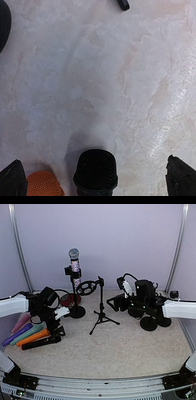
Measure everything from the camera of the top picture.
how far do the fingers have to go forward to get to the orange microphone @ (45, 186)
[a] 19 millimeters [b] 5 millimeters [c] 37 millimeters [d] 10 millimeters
c
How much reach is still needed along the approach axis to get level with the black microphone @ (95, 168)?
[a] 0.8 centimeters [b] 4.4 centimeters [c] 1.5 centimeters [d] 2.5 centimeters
b
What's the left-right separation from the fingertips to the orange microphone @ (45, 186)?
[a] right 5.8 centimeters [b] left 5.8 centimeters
b
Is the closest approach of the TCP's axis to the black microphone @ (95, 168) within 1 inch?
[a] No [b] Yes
a
